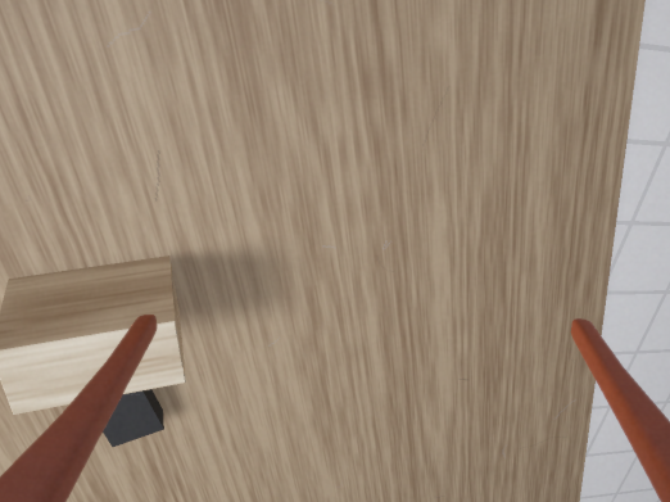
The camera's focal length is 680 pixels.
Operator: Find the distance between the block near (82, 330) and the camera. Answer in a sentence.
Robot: The depth of the block near (82, 330) is 24.2 cm.
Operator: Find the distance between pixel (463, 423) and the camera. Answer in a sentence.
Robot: The depth of pixel (463, 423) is 38.5 cm.
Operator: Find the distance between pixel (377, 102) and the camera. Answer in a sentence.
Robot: The depth of pixel (377, 102) is 26.5 cm.
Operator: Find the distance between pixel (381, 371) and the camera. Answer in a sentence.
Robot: The depth of pixel (381, 371) is 34.7 cm.
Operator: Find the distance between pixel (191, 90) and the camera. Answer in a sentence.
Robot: The depth of pixel (191, 90) is 24.5 cm.
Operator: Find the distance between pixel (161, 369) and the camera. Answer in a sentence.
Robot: The depth of pixel (161, 369) is 25.5 cm.
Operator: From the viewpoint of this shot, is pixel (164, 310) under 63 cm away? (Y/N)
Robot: Y
